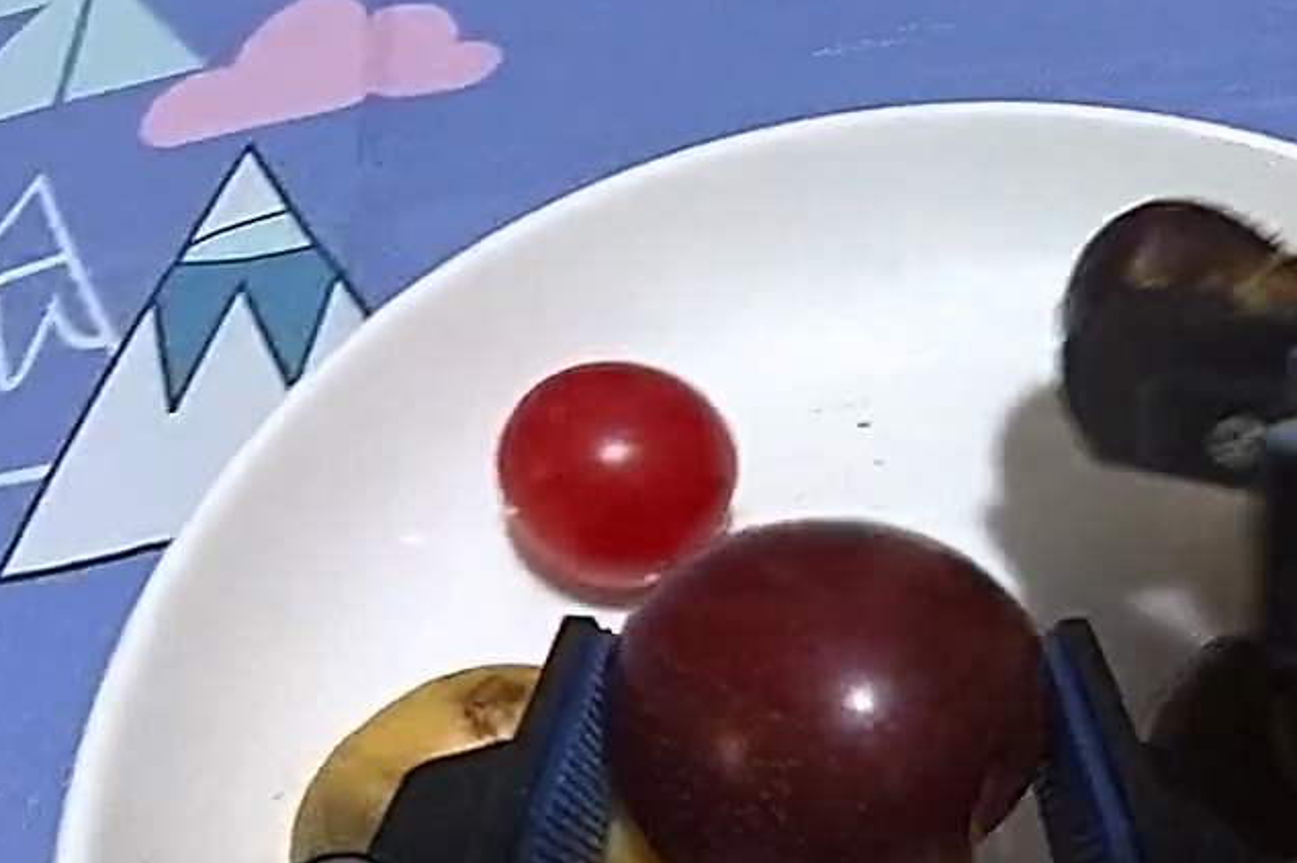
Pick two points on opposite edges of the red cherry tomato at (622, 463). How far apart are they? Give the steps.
Actual span: about 3.3 cm
Endpoints: (516, 550), (705, 396)
Apparent span = sqrt((705 - 516)^2 + (550 - 396)^2) = 244 px
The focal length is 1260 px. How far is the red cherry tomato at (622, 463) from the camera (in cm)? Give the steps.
Distance = focal length * actual span / apparent span = 1260 * 3.3 / 244 = 17.0 cm
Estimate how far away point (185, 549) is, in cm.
14.7
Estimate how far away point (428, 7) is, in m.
0.29
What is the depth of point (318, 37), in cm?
28.4
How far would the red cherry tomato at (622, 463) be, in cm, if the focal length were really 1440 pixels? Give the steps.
Distance = focal length * actual span / apparent span = 1440 * 3.3 / 244 = 19.5 cm
